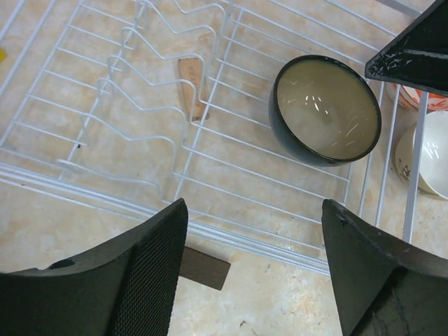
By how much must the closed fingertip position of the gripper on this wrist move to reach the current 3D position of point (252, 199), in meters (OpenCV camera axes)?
(0.019, 0.018, 0.211)

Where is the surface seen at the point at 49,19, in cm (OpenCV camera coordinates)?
(-19.9, -17.0, 36.7)

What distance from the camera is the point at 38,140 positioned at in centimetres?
33.7

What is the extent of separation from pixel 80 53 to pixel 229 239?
0.899 feet

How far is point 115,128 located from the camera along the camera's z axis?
1.158ft

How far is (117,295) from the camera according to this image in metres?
0.075

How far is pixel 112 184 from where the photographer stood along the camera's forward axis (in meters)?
0.339

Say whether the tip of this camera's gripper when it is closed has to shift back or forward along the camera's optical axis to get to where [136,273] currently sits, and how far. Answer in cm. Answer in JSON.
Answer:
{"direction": "back", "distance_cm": 6.2}

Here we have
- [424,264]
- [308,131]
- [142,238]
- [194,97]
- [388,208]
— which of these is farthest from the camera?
[388,208]

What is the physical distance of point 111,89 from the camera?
0.362 metres

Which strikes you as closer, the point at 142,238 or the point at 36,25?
the point at 142,238

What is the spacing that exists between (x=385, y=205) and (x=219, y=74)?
280mm

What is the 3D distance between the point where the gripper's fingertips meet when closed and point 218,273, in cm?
19.9

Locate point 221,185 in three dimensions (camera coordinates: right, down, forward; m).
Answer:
(-0.002, 0.021, 0.358)

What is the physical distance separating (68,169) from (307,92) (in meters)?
0.270

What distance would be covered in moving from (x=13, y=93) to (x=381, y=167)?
452 mm

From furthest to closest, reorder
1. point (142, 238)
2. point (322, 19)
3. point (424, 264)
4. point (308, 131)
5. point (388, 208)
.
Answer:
point (322, 19), point (388, 208), point (308, 131), point (142, 238), point (424, 264)

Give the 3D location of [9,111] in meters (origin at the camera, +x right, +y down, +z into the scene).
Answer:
(-0.224, -0.060, 0.339)

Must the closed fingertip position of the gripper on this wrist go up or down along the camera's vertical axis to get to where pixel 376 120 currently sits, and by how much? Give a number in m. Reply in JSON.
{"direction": "up", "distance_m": 0.071}

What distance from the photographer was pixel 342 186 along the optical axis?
0.383 m

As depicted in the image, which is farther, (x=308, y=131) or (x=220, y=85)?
(x=220, y=85)

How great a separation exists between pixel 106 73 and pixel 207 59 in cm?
12.0

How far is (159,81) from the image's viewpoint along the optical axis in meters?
0.373

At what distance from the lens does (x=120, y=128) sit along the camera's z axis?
1.161ft

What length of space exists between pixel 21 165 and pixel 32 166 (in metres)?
0.010

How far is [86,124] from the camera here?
1.138 feet

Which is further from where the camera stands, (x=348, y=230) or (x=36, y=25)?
(x=36, y=25)
